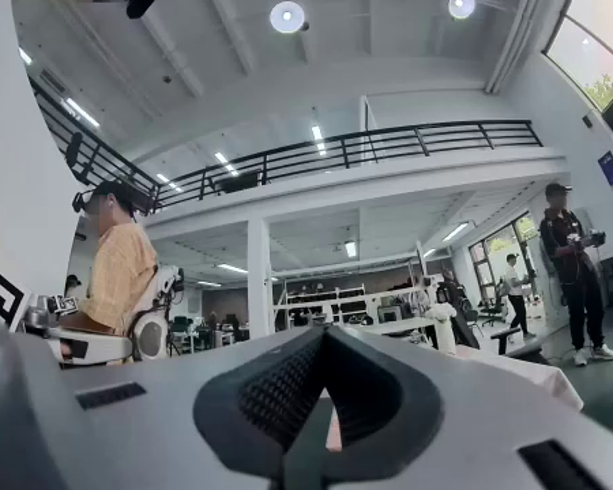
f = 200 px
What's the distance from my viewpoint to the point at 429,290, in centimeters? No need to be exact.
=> 212
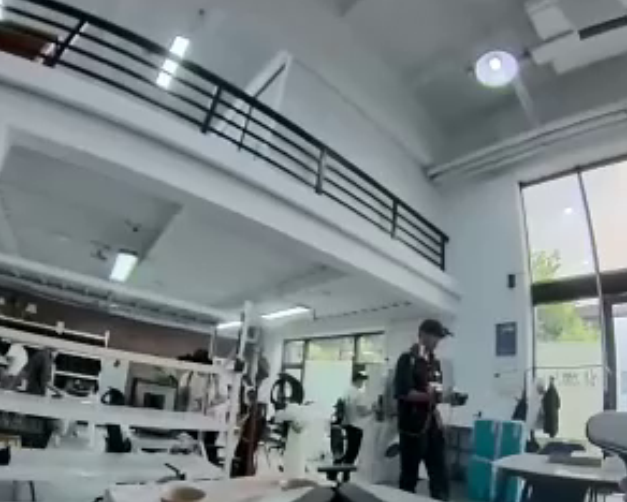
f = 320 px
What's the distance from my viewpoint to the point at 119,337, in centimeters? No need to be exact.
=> 565
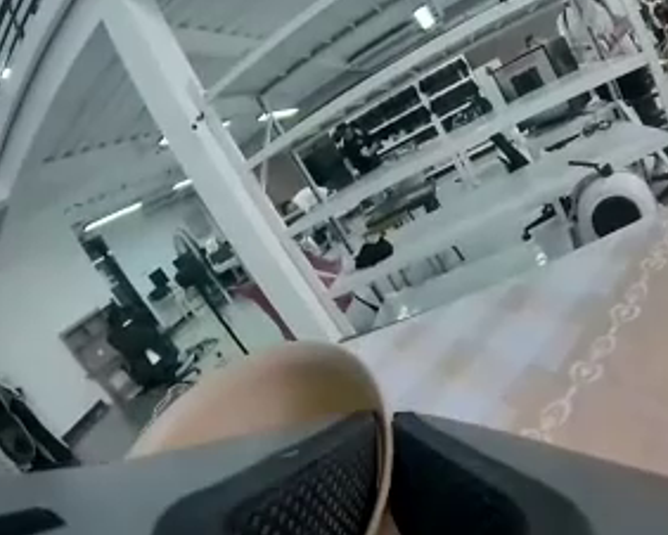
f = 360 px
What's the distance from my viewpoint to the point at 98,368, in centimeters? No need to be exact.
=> 421
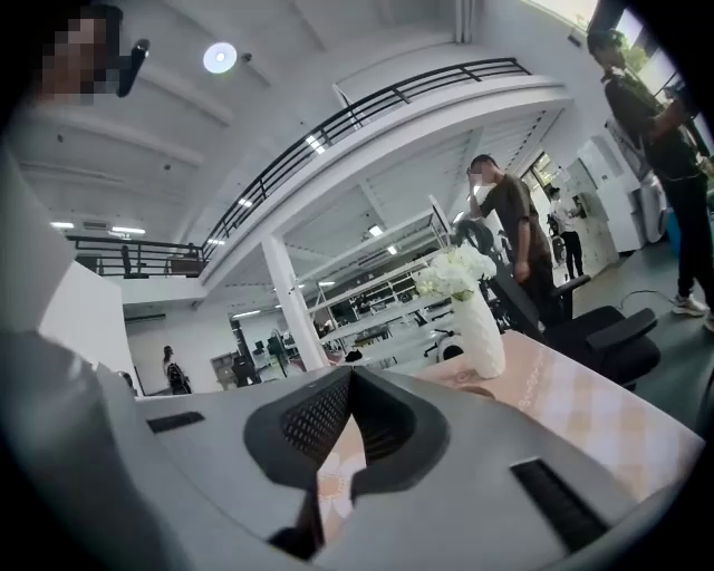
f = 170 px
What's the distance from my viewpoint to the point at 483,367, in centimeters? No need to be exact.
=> 27
